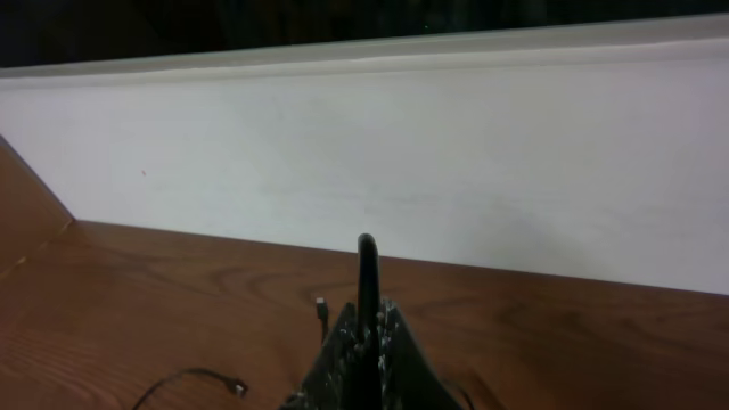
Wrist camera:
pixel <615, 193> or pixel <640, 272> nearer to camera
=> pixel <615, 193>
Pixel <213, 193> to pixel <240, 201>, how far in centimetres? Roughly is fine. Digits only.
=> 6
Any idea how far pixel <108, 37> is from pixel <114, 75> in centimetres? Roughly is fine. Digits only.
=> 19
